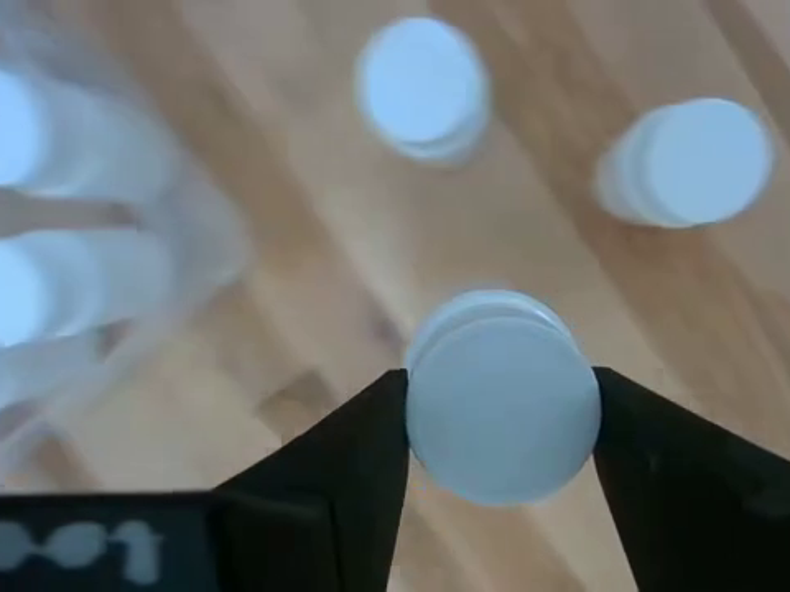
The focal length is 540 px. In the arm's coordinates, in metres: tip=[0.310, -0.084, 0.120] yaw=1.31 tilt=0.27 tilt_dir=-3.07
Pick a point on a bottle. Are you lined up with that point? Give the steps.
Bottle: pixel (685, 170)
Spot straight below the gripper: (505, 393)
Gap right in the picture ≈ 0.051 m
Gap up in the picture ≈ 0.052 m
Picture right, in the arm's axes = (cos(yaw), sin(yaw)) = (cos(1.31), sin(1.31)) = (0.258, 0.966)
Picture up, in the arm's axes = (-sin(yaw), cos(yaw)) = (-0.966, 0.258)
Move = gap right × picture right + gap up × picture up = 0.051 × (0.258, 0.966) + 0.052 × (-0.966, 0.258) = (-0.037, 0.063) m
Target = tip + move = (0.310, -0.084) + (-0.037, 0.063) = (0.273, -0.021) m
Length of the move = √((-0.037)² + 0.063²) = 0.073 m
Lined up (within 0.02 m)? 0.073 ≥ 0.02, so no
